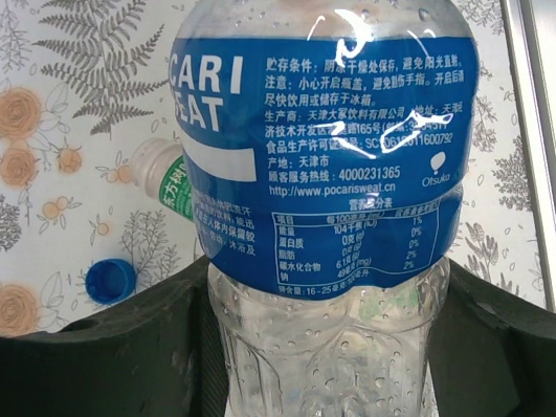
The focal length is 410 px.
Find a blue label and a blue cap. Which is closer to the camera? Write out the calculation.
Blue label: pixel (326, 147), depth ≈ 6.3 cm
Blue cap: pixel (110, 280), depth ≈ 28.8 cm
Compare the depths: 6.3 < 28.8
Closer: blue label
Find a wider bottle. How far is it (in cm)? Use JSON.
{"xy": [324, 71], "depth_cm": 6.0}
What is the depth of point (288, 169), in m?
0.064
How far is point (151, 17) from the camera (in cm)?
31.1
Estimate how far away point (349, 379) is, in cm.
9.3
